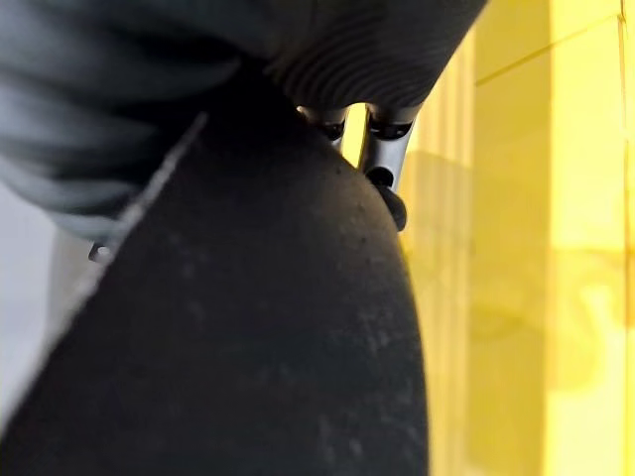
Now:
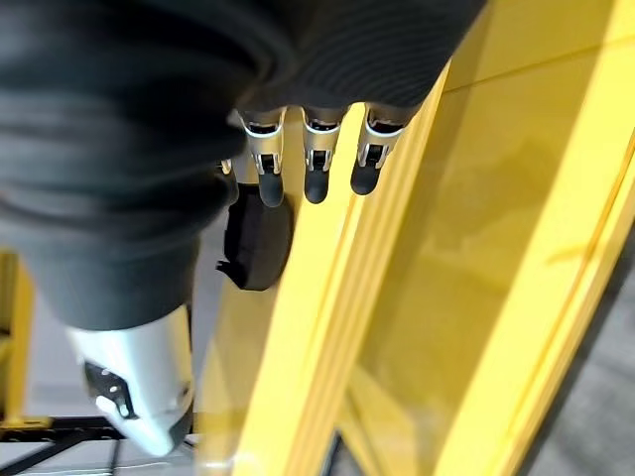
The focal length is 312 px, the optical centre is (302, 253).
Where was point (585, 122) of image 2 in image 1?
[586, 114]
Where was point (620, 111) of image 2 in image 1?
[624, 94]
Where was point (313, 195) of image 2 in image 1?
moved
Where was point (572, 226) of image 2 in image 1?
[615, 227]
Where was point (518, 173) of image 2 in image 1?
[520, 185]
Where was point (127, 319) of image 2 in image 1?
on the gripper
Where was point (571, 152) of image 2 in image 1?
[580, 148]
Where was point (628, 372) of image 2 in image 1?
out of view
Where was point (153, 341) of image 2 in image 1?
moved
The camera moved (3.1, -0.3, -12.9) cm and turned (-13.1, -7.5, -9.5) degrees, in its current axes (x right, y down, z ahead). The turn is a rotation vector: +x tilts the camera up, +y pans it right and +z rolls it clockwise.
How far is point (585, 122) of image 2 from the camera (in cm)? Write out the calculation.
Match in image 1: (586, 114)
Lens distortion: small
With the camera's turn undone = (586, 114) rotated by (13.1, 7.5, 9.5) degrees = (755, 56)
Shift in x = 755 - 585 = 170 px
Pixels from centre = 755 - 302 = 453 px
Depth = (focal length · move right - pixels from centre · move ahead) / shift = (312 · 3.1 - 453 · (-12.9)) / 170 = (967.2 - (-5843.7)) / 170 = 6810.9 / 170 = 40.1 cm
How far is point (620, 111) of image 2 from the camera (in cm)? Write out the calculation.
Match in image 1: (624, 94)
Lens distortion: small
With the camera's turn undone = (624, 94) rotated by (13.1, 7.5, 9.5) degrees = (827, 31)
Shift in x = 827 - 620 = 207 px
Pixels from centre = 827 - 302 = 525 px
Depth = (focal length · move right - pixels from centre · move ahead) / shift = (312 · 3.1 - 525 · (-12.9)) / 207 = (967.2 - (-6772.5)) / 207 = 7739.7 / 207 = 37.4 cm
